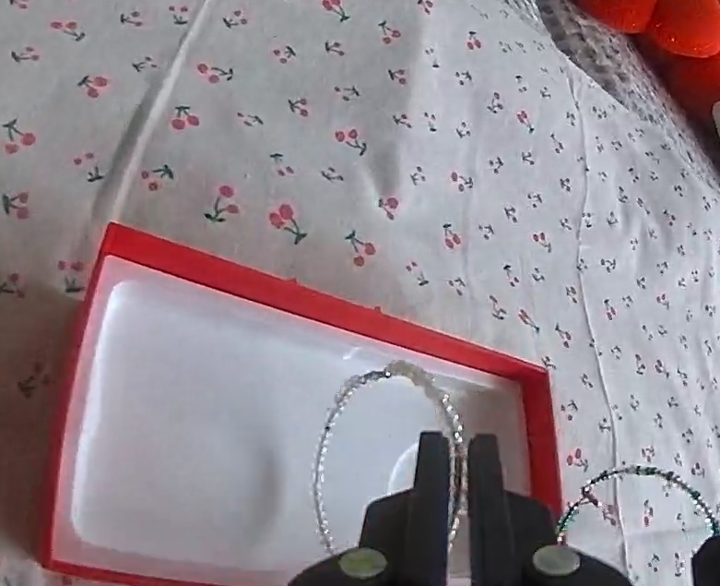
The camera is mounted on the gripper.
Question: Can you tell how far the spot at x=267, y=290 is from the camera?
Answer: ~17 cm

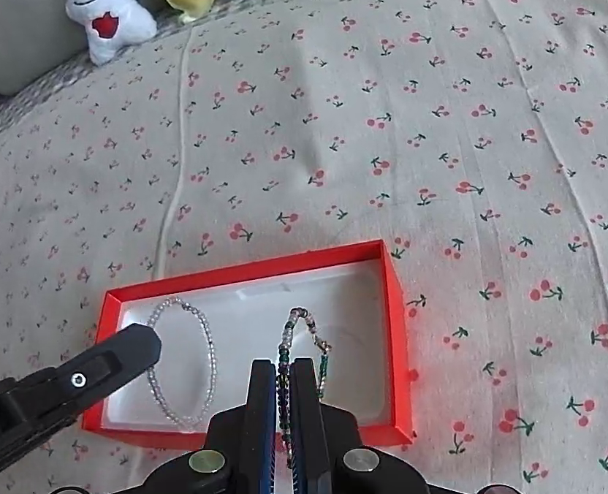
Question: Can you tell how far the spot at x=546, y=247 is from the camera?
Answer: ~23 cm

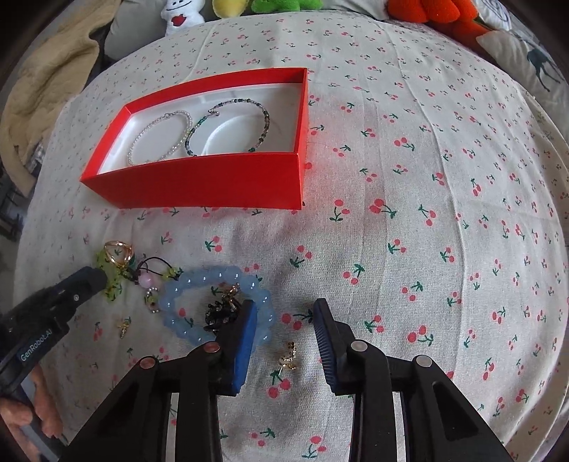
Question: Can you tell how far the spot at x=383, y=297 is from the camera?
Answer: ~12 cm

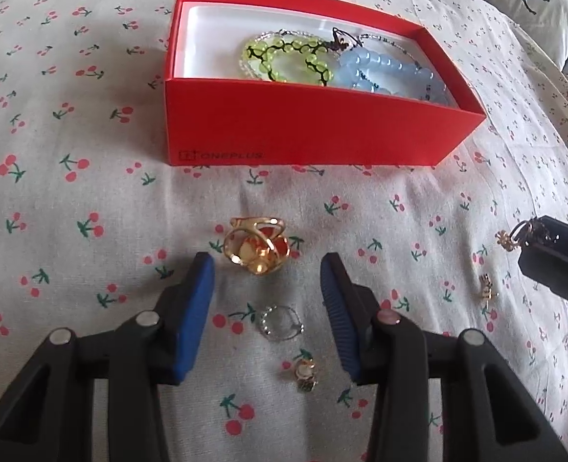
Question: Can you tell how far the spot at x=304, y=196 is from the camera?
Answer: ~15 cm

